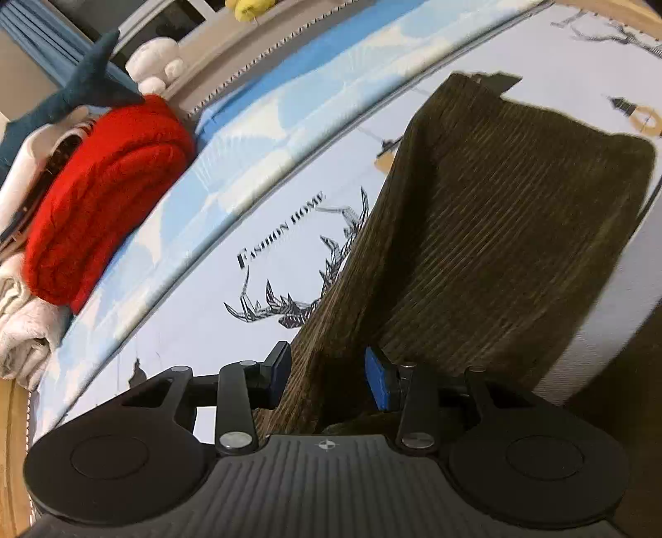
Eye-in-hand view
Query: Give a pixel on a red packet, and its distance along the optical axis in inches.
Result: Can't see any red packet
